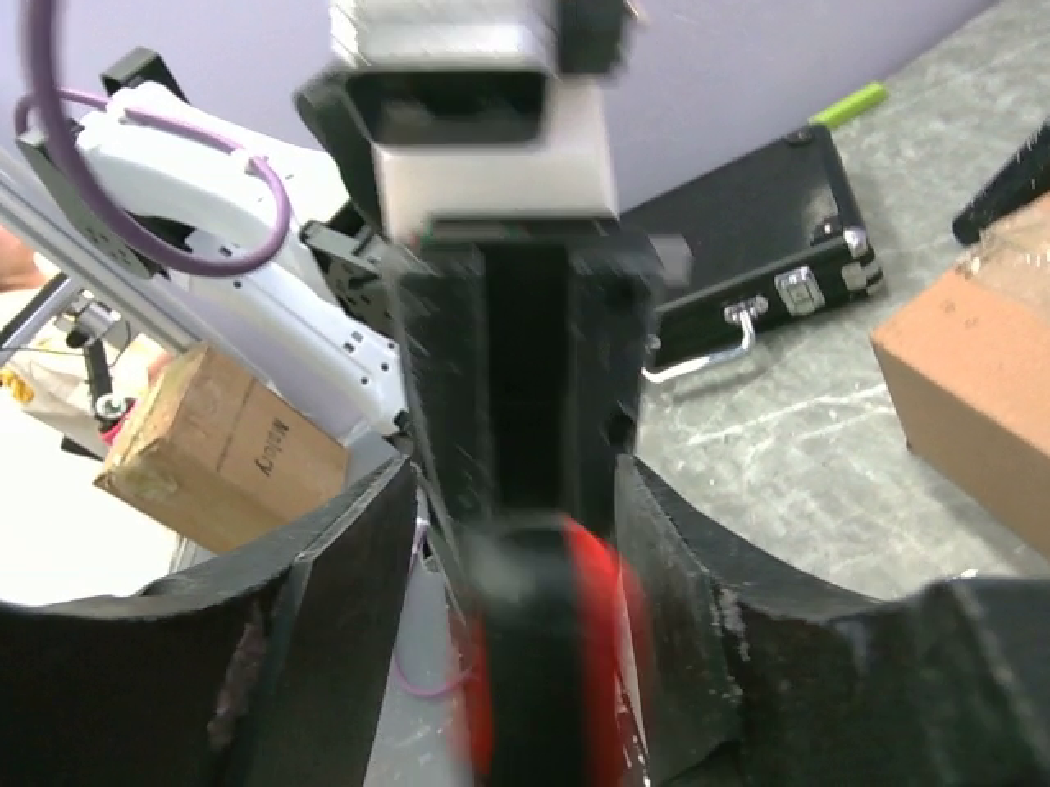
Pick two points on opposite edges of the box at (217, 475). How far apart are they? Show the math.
True size ≈ 18.3 cm
Endpoints: (174, 531), (278, 397)
Size in the image = √((278 - 174)² + (531 - 397)²) = 170 px
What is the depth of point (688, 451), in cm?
51.9
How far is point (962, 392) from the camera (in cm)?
30.4
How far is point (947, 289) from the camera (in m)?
0.347
